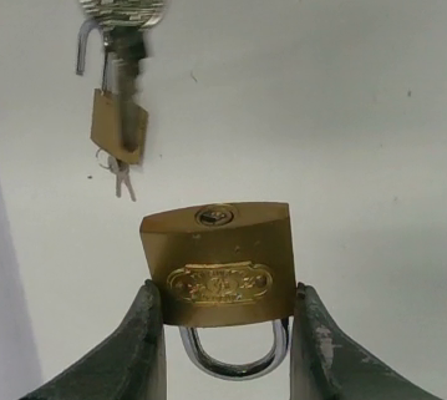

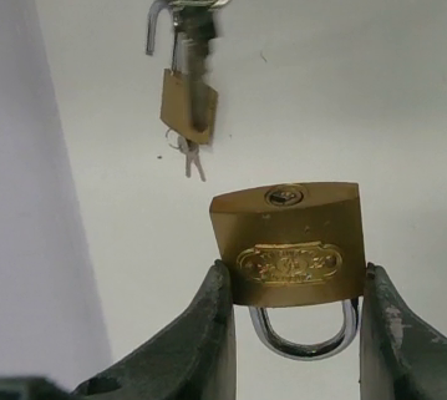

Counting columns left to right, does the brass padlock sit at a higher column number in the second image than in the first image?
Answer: yes
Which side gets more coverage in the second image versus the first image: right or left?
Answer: left
